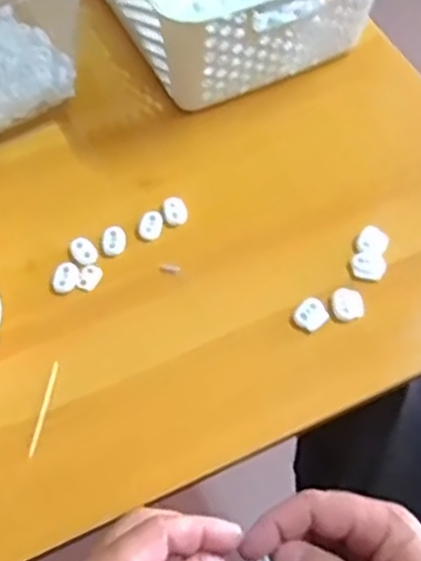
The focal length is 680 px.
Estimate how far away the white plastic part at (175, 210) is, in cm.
50.4
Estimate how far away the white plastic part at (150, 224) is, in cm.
49.7
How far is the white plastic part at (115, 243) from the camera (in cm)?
49.0
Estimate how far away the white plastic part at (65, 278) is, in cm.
47.4
